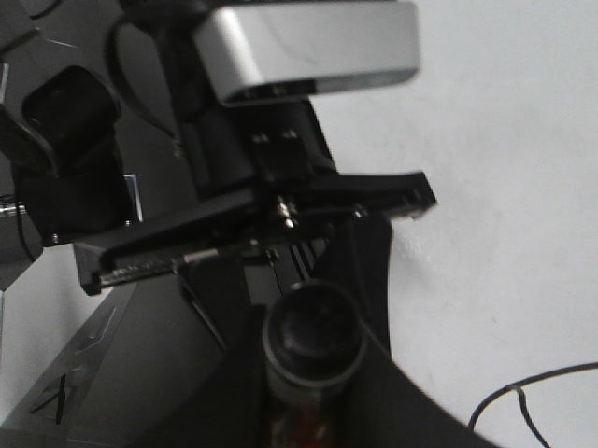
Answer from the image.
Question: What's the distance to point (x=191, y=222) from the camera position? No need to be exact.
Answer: 17 centimeters

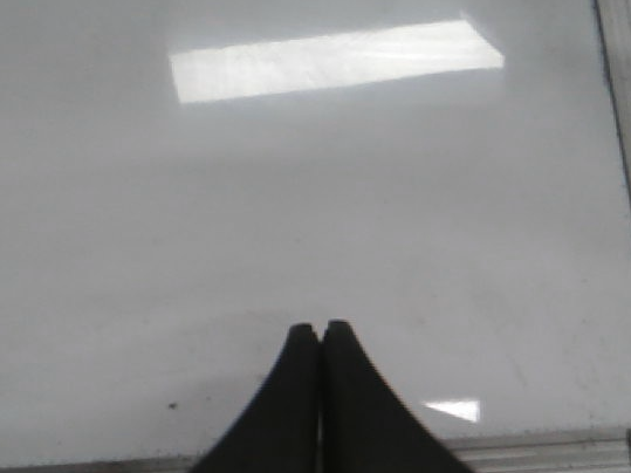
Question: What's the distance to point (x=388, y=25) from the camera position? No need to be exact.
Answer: 17 centimeters

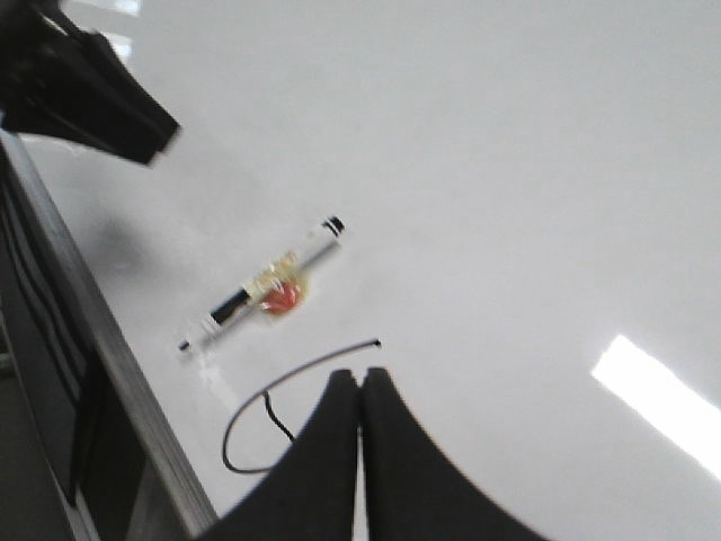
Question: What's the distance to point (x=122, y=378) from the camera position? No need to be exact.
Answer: 38 centimeters

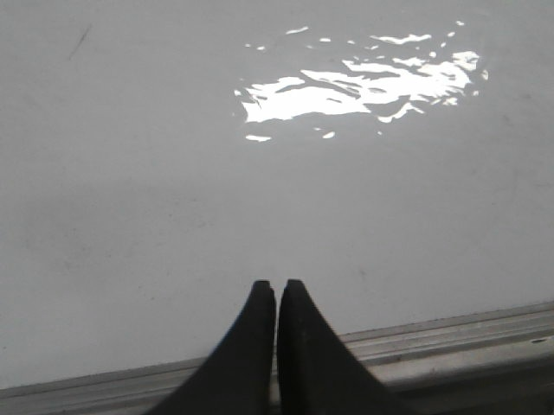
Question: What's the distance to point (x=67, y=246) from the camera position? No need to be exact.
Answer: 16 centimeters

